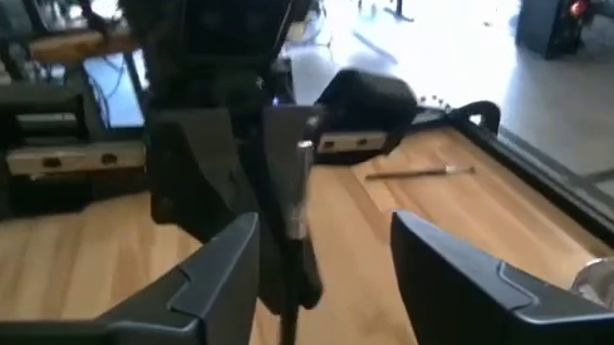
Please tell me the depth of the point at (x=274, y=112) as seen from the camera.
1: 49.7 cm 2: 16.5 cm 3: 86.2 cm 4: 28.7 cm
Answer: 2
Any idea how far the point at (x=29, y=246) is from the point at (x=453, y=119)?
1: 99.9 cm 2: 60.4 cm
Answer: 2
Along the viewing direction, how far away is the point at (x=29, y=246)?
1: 27.3 cm 2: 8.8 cm 3: 15.5 cm 4: 48.0 cm
Answer: 4
Is the point at (x=534, y=10) at less than 150 cm from the camera?
1: No 2: Yes
Answer: 1
What's the depth of the point at (x=353, y=212) in this frame?
1: 78.6 cm 2: 126.5 cm 3: 48.8 cm 4: 30.3 cm
Answer: 3
Check: the point at (x=525, y=98) nearer than 170 cm to camera?
1: Yes 2: No
Answer: 2
Does the point at (x=605, y=158) fall at a range of less than 100 cm from the camera?
1: Yes 2: No
Answer: 2
Find the depth of the point at (x=453, y=119).
1: 63.0 cm 2: 41.7 cm
Answer: 1
